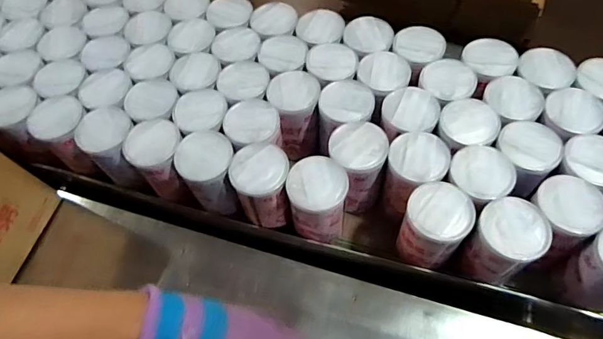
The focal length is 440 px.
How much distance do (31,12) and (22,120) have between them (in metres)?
0.19

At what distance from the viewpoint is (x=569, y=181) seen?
1.404ft

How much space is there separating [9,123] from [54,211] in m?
0.14

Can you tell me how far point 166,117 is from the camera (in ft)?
1.67

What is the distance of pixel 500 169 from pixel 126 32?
498 millimetres

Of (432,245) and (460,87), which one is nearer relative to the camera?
(432,245)

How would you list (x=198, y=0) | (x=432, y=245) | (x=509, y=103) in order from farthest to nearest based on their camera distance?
(x=198, y=0) → (x=509, y=103) → (x=432, y=245)

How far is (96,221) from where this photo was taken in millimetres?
704

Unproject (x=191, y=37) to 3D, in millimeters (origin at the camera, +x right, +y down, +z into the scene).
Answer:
(-144, -173, 573)

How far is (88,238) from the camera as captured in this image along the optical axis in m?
0.72

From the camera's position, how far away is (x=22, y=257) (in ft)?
1.84

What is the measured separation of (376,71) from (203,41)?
0.748 ft

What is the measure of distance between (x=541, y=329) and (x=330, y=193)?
0.30 meters

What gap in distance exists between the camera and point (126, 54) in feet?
1.85

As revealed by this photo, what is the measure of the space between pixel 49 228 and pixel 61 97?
186mm

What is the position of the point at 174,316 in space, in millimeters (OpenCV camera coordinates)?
(-77, 89, 263)

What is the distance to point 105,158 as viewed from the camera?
1.655ft

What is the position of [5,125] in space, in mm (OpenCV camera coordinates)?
(-351, -52, 517)

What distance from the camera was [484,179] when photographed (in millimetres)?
446

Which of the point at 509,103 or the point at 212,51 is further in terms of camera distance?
the point at 212,51

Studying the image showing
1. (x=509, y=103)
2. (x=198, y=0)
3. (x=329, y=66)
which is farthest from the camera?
(x=198, y=0)

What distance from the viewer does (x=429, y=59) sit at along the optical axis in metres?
0.55

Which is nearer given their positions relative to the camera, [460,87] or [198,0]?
[460,87]
